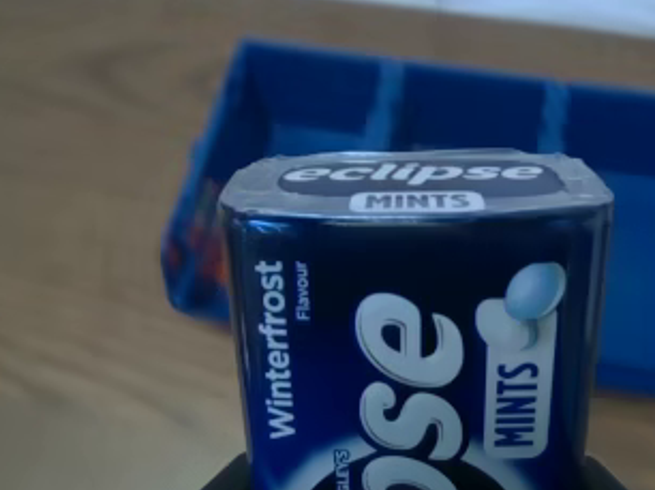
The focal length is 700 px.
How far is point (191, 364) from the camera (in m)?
0.42
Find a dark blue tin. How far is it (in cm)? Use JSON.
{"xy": [418, 388], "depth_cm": 7.0}
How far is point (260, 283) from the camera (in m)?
0.07
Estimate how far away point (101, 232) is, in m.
0.47
